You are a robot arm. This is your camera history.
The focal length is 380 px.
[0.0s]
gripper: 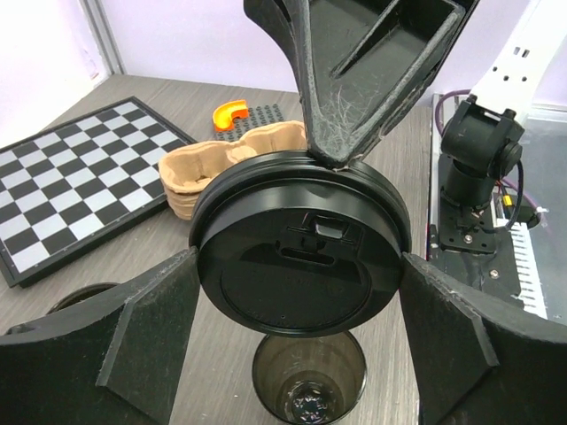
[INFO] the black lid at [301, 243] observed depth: 12.9 cm.
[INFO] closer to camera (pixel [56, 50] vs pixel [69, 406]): Pixel [69, 406].
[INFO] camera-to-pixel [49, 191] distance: 57.7 cm.
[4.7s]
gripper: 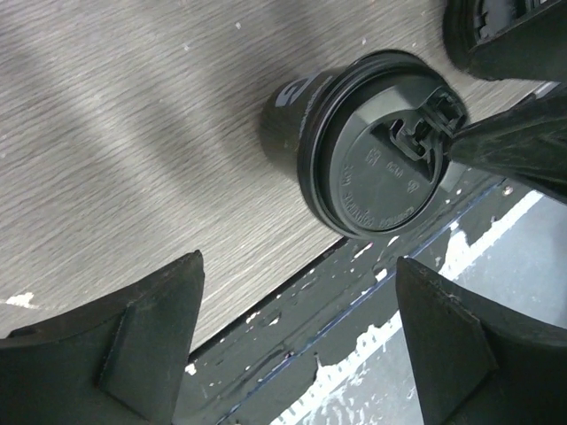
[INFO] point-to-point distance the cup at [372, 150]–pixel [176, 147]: 12.2 cm.
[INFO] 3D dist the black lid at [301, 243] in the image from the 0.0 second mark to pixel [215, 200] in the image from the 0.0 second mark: 3.3 cm.
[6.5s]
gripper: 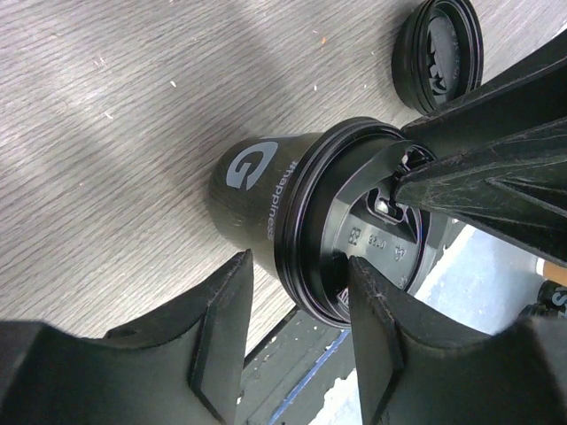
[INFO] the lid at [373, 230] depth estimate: 15.3 cm.
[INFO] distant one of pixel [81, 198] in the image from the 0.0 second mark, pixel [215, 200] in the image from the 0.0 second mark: Pixel [81, 198] in the image from the 0.0 second mark.
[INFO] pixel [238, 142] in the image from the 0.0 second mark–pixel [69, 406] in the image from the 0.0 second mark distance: 48.9 cm.
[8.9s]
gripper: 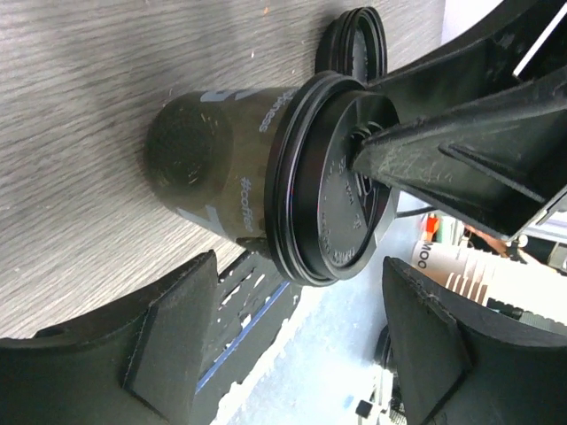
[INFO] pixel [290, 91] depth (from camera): 14.6 cm.
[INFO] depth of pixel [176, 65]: 19.6 cm.
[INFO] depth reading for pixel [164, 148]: 17.9 cm.
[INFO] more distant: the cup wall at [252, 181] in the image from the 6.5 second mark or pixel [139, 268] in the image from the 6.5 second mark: Pixel [139, 268] in the image from the 6.5 second mark.
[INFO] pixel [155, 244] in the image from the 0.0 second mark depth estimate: 51.7 cm.
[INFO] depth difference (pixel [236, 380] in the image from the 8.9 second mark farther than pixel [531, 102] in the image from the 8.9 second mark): 17.5 cm.
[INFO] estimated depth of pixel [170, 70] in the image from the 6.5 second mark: 18.9 cm.
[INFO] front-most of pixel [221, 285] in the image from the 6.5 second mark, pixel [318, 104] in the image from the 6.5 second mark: Pixel [221, 285] in the image from the 6.5 second mark.
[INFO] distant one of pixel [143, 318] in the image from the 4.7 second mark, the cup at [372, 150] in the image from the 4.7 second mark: The cup at [372, 150] in the image from the 4.7 second mark.
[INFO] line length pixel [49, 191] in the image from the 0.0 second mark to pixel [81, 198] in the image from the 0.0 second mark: 5.9 cm.
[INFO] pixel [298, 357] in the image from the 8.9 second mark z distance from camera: 40.6 cm.
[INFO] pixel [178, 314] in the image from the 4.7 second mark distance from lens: 12.0 cm.
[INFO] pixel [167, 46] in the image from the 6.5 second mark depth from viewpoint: 18.5 cm.
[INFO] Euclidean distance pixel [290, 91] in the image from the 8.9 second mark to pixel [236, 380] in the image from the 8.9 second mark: 24.6 cm.
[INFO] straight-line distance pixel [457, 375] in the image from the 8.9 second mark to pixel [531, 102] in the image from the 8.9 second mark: 10.9 cm.
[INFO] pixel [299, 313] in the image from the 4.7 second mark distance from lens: 31.1 cm.
